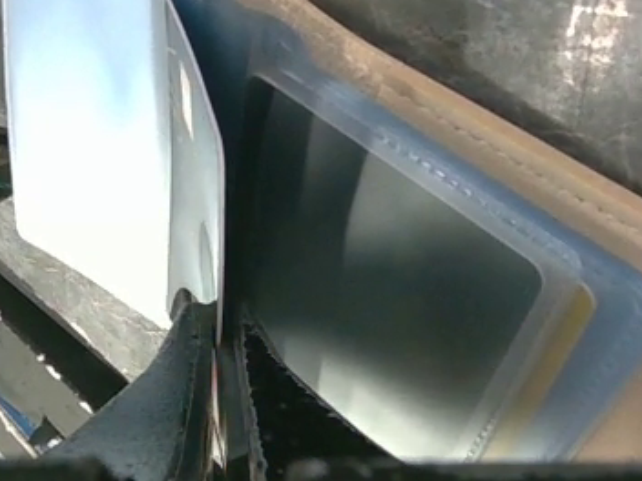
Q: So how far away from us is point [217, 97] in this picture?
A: 13.8cm
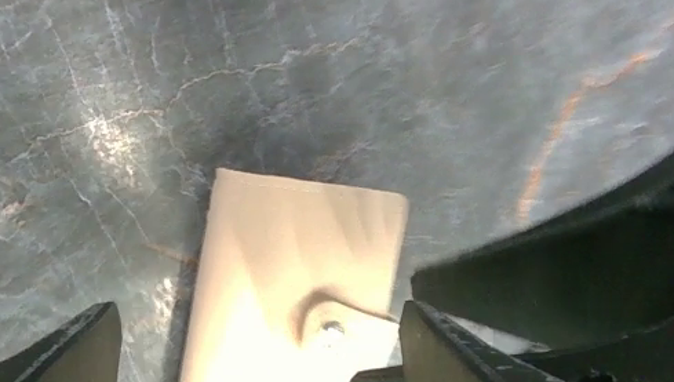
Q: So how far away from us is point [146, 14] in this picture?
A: 17.8cm
